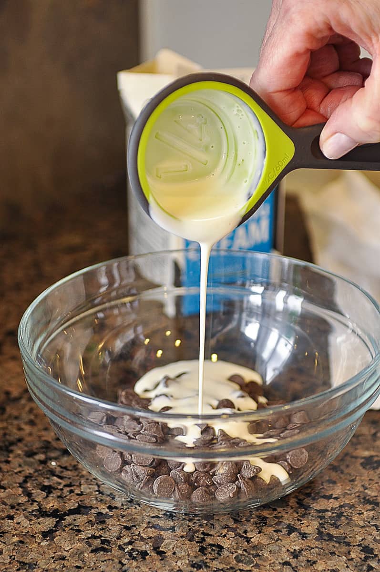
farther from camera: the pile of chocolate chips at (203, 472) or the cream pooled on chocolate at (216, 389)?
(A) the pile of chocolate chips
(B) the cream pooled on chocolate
(B)
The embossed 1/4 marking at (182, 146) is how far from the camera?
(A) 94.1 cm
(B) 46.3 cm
(B)
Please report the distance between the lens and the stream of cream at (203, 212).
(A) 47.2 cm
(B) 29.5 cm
(A)
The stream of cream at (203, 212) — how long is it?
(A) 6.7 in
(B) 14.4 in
(A)
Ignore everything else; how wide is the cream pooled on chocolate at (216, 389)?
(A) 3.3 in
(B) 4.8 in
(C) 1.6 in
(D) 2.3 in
(D)
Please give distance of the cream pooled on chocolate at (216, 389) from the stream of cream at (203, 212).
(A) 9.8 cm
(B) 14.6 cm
(A)
